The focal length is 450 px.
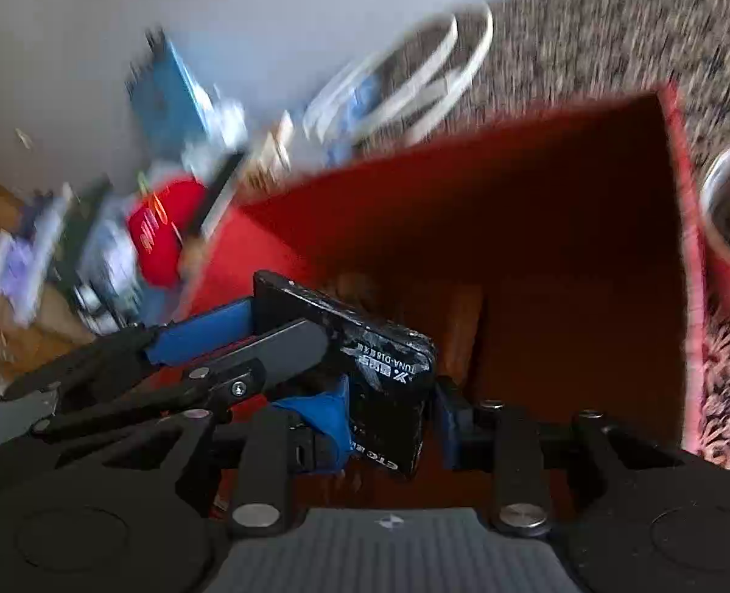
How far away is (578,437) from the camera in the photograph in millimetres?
79

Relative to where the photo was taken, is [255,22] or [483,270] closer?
[483,270]

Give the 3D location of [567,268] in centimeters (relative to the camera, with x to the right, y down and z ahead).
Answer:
(11.5, -1.5, 24.2)

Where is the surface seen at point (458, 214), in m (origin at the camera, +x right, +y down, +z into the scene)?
(0.048, -0.042, 0.230)

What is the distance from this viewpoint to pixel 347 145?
499mm

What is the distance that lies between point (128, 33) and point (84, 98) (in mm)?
336

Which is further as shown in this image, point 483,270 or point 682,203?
point 483,270

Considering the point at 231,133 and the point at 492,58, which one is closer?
the point at 492,58

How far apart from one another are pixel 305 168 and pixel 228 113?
1.091 ft

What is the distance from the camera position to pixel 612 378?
207 mm

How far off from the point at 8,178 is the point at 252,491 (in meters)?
2.356

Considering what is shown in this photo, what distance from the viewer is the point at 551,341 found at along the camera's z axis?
0.787ft

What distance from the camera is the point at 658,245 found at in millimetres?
193

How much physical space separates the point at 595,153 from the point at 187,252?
0.585 metres

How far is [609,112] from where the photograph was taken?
13.6cm

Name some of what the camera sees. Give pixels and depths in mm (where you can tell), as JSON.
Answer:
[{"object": "red box", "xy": [680, 240]}, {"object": "flat black box", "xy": [387, 362], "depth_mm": 119}]

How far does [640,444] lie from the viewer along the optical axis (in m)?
0.072

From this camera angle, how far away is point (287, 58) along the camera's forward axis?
660mm
